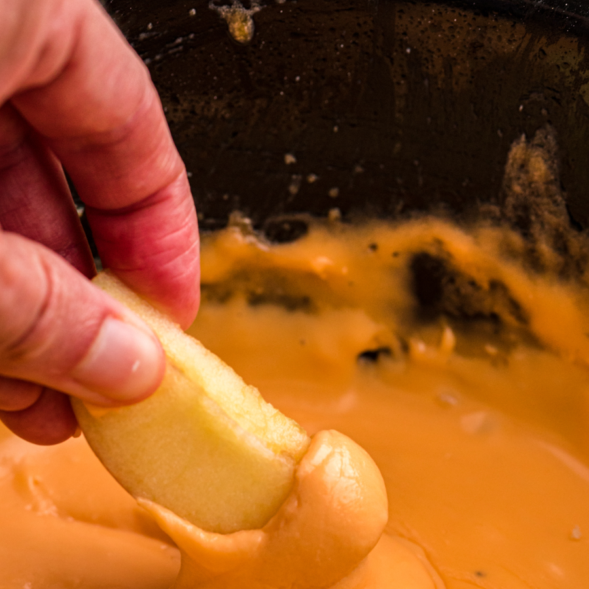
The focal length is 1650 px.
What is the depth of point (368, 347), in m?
0.38
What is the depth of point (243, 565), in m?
0.29
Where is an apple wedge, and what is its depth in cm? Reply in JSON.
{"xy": [195, 434], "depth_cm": 27.6}
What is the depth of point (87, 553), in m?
0.33
